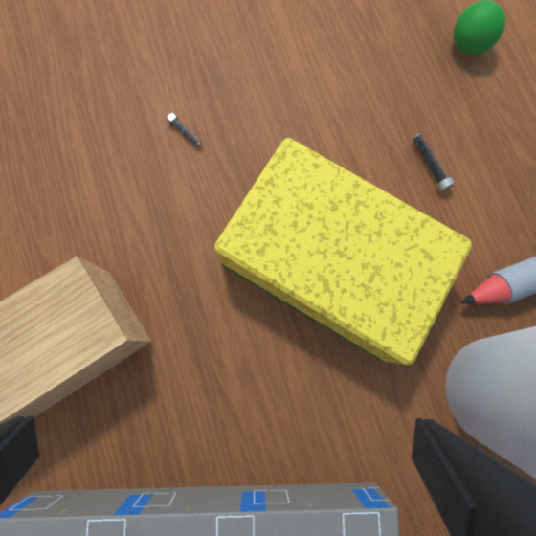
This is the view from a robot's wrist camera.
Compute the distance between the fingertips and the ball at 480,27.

0.265 meters

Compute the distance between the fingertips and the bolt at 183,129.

0.184 meters

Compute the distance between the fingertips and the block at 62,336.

0.104 meters

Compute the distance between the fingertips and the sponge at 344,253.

0.109 meters

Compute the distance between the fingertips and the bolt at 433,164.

0.199 meters

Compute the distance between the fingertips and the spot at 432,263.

0.131 meters

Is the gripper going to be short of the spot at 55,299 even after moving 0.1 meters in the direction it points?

no

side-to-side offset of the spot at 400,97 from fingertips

right by 0.096 meters

